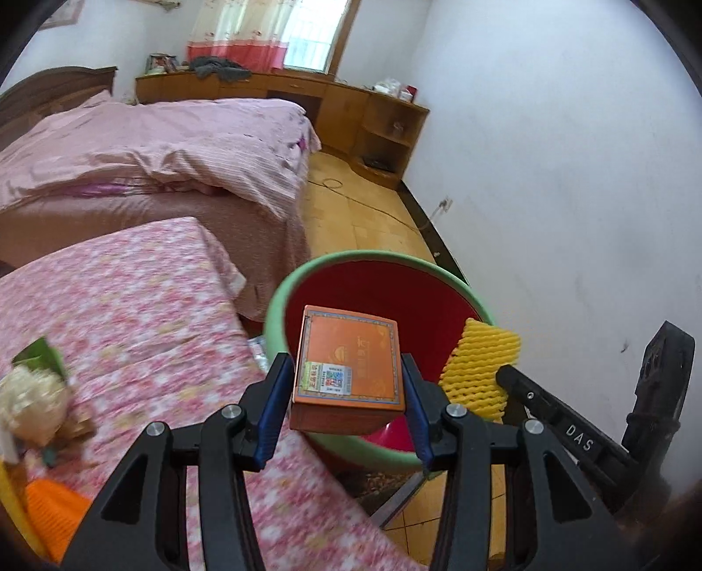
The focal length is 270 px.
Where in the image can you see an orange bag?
(52,510)

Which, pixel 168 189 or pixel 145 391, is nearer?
pixel 145 391

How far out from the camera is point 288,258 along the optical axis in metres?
0.672

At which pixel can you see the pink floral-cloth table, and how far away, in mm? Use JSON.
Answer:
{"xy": [131, 307], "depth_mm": 195}

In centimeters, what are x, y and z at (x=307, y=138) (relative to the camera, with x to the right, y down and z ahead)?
(-22.9, -86.7, 135.1)

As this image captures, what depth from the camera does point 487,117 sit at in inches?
43.41

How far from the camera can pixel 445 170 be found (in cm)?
153.1

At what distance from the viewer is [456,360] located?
0.653 ft

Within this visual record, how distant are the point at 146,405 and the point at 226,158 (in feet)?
1.849

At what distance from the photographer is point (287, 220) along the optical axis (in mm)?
625

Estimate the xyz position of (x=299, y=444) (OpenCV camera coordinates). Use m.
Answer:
(-0.034, 0.108, 0.165)

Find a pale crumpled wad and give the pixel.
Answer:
[31,404]

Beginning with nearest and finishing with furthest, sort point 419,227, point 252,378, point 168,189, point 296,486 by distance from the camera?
point 296,486 < point 252,378 < point 168,189 < point 419,227

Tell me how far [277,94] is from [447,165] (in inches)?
76.23

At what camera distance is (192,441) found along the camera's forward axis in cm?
6.2

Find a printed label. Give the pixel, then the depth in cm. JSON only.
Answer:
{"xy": [333, 379], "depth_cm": 9.3}

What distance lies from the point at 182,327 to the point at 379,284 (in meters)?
0.234

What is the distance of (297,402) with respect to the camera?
0.281ft

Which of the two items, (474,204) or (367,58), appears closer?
(474,204)

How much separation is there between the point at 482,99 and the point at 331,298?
1.599 metres

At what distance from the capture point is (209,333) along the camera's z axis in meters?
0.206
